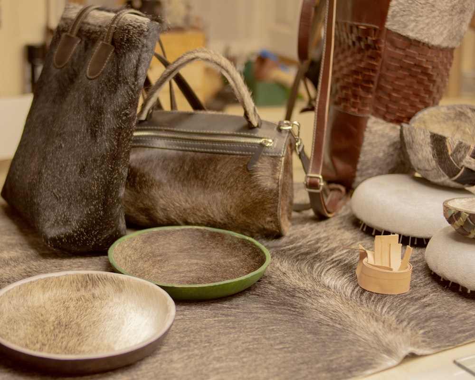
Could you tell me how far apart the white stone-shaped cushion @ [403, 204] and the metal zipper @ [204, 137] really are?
About 0.32 meters
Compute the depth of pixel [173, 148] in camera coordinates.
About 1.30 meters
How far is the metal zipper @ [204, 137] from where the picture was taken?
About 1.29 meters
